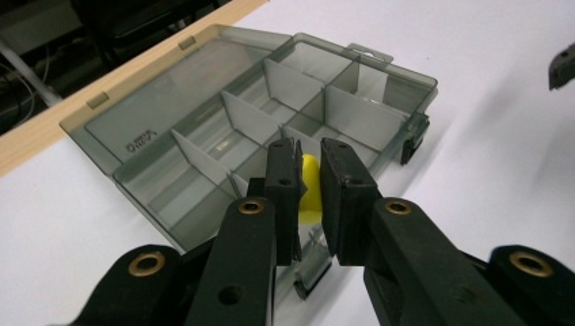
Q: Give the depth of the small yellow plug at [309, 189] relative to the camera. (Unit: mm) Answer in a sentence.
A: The small yellow plug at [309, 189] appears at a camera distance of 99 mm.
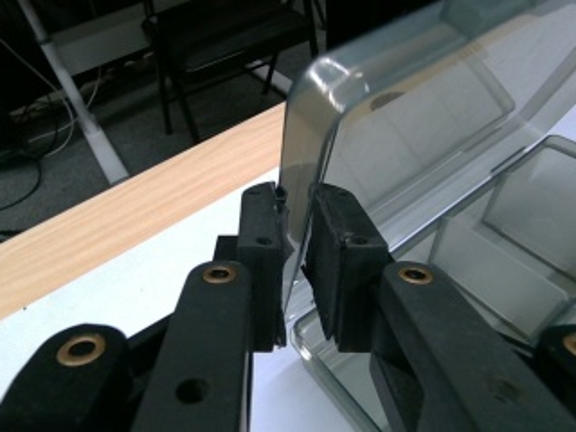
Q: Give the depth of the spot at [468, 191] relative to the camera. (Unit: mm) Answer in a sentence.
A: The spot at [468, 191] appears at a camera distance of 212 mm.
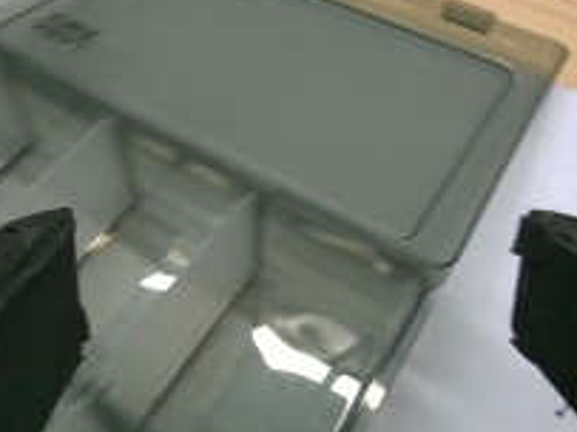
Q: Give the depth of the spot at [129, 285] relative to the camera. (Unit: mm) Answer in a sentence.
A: The spot at [129, 285] appears at a camera distance of 188 mm.
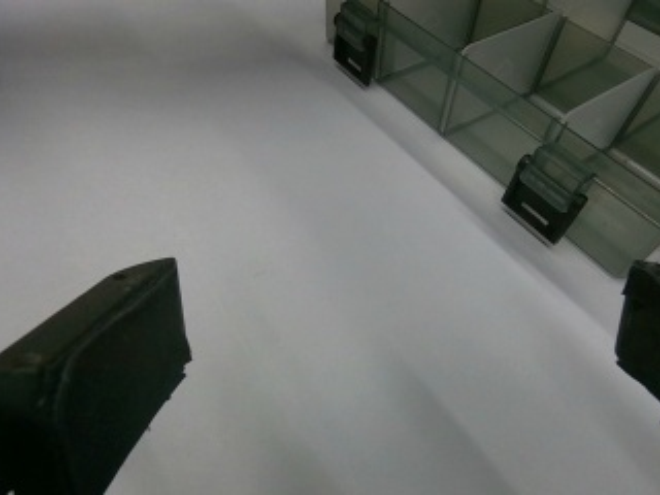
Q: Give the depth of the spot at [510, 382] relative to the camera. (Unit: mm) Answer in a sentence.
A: The spot at [510, 382] appears at a camera distance of 136 mm.
